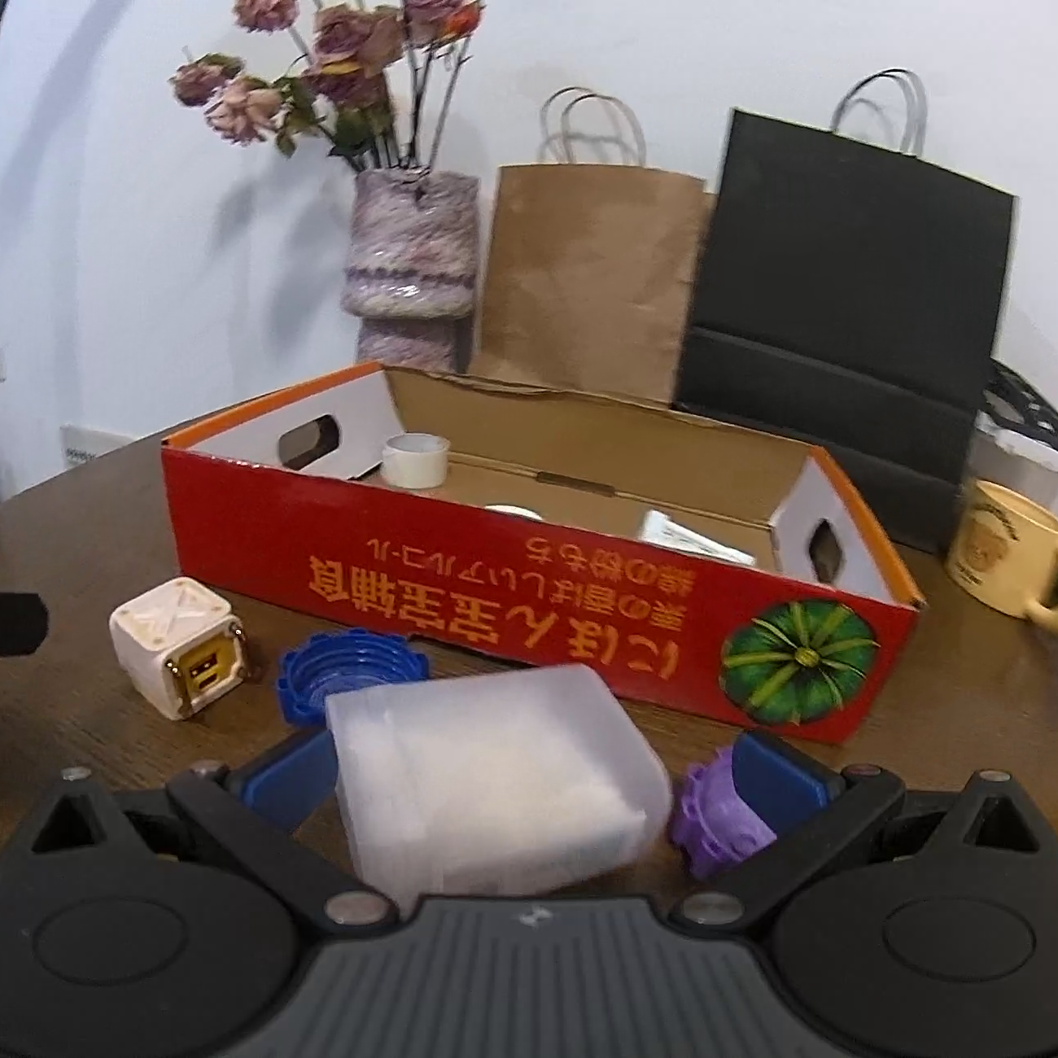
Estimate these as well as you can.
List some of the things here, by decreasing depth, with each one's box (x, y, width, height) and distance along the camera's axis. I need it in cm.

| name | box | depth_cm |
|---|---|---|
| brown paper bag | [470, 164, 240, 239] | 49.0 |
| flower vase | [342, 168, 137, 203] | 48.9 |
| black paper bag | [676, 111, 339, 438] | 39.0 |
| white tape roll | [381, 433, 69, 57] | 38.8 |
| red cardboard box | [162, 365, 760, 377] | 20.0 |
| white cube charger | [109, 577, 140, 143] | 18.3 |
| purple plastic gear | [669, 748, 107, 133] | 15.9 |

